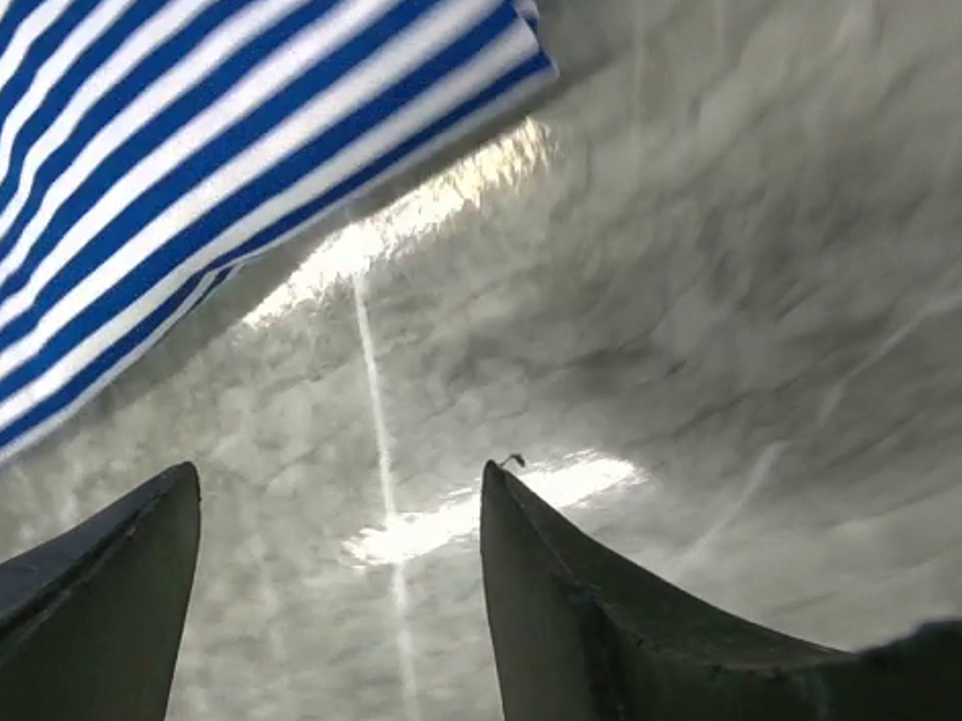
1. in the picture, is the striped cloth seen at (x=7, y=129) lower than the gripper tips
No.
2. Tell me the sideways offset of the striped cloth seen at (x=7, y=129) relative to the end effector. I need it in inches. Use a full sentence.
The left/right gap between the gripper fingers and the striped cloth measures 2.8 inches to the left.
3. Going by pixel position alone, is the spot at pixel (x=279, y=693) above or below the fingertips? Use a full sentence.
The spot at pixel (x=279, y=693) appears below the fingertips in the shot.
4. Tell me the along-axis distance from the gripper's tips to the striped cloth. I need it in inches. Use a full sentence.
Along where the gripper points, the separation between its tips and the striped cloth is 2.7 inches.
